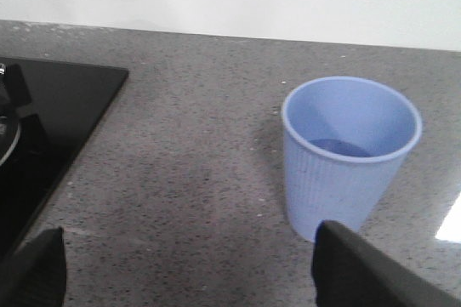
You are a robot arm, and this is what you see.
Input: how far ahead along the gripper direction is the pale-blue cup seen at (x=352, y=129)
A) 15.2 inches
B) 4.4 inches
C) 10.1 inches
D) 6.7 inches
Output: D
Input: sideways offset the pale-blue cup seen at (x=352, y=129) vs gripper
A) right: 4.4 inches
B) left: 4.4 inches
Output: A
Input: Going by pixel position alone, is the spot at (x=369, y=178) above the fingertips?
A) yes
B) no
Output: A
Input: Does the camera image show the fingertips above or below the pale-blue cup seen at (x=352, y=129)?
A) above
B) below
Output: B
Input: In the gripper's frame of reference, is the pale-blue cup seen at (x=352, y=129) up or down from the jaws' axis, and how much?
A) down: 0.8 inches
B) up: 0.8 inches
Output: A
